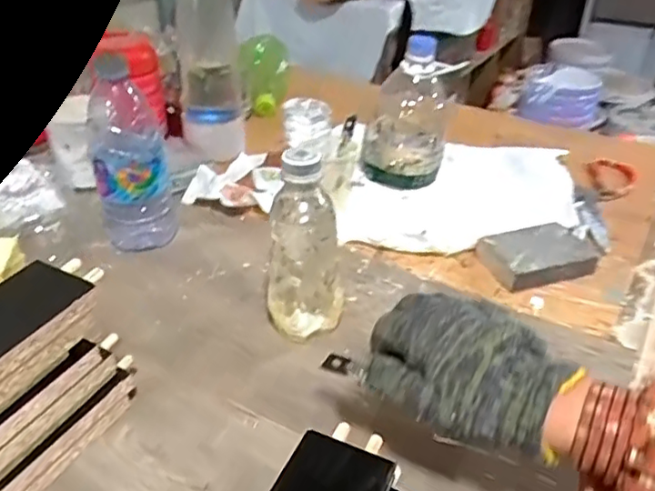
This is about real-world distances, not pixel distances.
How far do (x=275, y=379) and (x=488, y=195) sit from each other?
48.3 cm

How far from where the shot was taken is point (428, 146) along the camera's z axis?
0.72m

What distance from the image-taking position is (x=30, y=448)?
381 mm

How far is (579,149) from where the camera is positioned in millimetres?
822

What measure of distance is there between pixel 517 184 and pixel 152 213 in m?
0.49

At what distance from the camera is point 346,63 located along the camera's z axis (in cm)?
158.5

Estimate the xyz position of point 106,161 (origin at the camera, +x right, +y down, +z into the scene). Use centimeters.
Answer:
(-20.4, -7.8, 55.9)

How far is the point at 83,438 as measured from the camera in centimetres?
42.1

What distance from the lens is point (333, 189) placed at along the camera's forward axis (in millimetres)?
697

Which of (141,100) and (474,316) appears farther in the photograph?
(141,100)

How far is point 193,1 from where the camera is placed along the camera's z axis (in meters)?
0.69

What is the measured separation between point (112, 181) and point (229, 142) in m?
0.22

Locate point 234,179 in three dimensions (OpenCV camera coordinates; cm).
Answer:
(-11.7, -8.3, 76.1)

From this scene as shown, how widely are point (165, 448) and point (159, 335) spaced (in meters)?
0.12

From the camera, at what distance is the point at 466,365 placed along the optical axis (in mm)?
339

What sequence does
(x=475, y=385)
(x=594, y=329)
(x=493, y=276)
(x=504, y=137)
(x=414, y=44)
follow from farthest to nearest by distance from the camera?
(x=504, y=137), (x=414, y=44), (x=493, y=276), (x=594, y=329), (x=475, y=385)

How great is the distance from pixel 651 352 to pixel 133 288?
0.47 meters

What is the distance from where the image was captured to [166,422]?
44.9 centimetres

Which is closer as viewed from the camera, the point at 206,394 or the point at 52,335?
the point at 52,335

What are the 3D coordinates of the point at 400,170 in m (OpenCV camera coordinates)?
(0.087, -0.089, 0.720)

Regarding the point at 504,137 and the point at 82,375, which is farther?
the point at 504,137

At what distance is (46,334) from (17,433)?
63 millimetres

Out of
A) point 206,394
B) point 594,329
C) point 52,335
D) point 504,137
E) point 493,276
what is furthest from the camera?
point 504,137
